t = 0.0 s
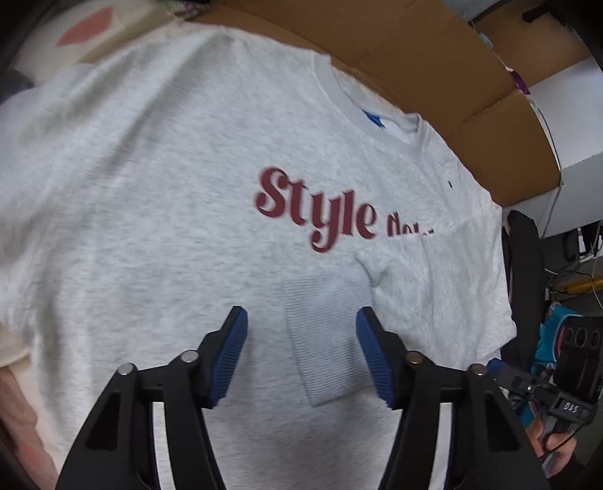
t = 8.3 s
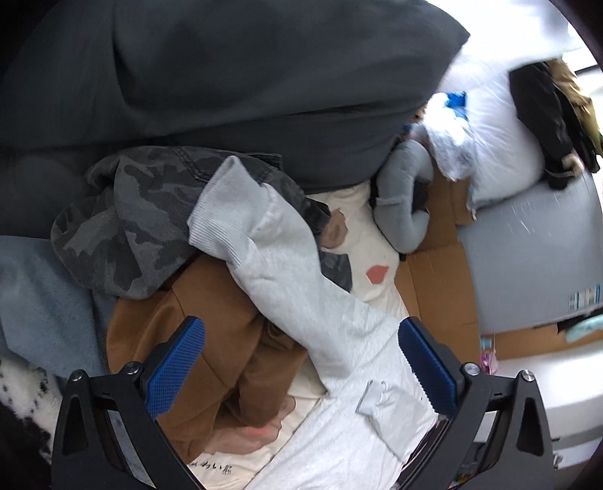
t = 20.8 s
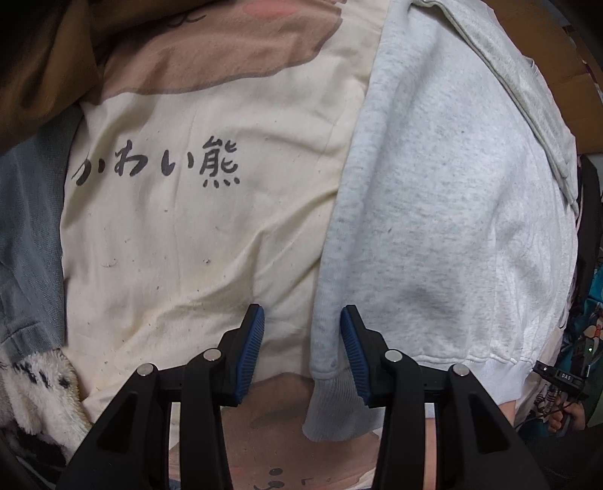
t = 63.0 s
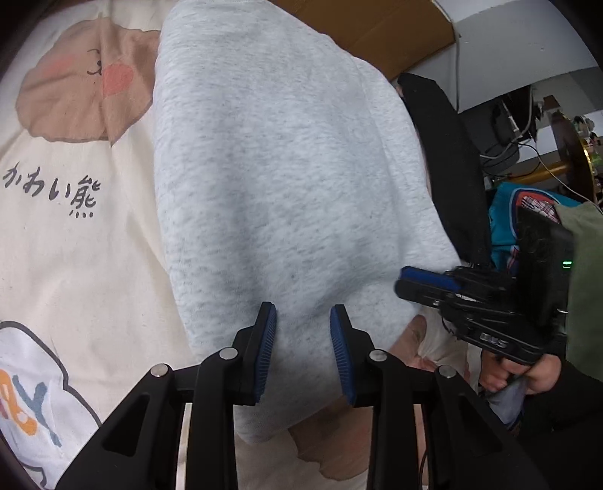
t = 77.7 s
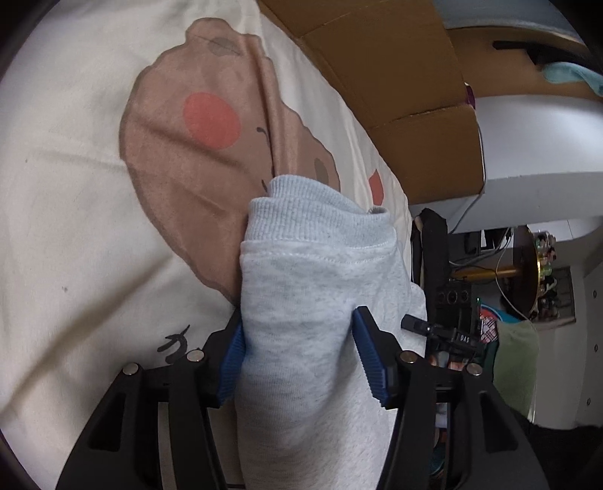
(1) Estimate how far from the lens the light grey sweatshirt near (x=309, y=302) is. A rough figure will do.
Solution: About 10 cm
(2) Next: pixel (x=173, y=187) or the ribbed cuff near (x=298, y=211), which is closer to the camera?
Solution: Pixel (x=173, y=187)
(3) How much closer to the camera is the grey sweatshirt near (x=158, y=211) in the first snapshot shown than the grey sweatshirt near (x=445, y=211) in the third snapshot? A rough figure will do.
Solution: 2 cm
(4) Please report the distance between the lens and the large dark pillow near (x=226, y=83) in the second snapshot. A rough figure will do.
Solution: About 18 cm
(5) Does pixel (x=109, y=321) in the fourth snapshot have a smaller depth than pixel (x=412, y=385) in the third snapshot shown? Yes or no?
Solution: No
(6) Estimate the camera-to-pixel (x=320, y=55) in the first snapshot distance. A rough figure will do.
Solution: About 19 cm
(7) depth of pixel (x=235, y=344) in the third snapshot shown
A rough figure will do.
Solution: About 8 cm
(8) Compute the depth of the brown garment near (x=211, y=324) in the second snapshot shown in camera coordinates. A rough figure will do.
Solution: About 20 cm
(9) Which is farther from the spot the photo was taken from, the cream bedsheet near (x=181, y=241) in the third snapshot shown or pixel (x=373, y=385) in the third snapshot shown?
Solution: The cream bedsheet near (x=181, y=241) in the third snapshot shown
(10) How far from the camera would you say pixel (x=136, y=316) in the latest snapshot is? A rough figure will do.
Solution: About 7 cm
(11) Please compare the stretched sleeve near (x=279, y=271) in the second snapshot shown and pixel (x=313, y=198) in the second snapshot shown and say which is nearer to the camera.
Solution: The stretched sleeve near (x=279, y=271) in the second snapshot shown
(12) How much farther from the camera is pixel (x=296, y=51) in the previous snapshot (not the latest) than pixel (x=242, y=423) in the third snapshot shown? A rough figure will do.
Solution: 3 cm
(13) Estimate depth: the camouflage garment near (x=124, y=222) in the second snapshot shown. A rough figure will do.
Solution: About 15 cm
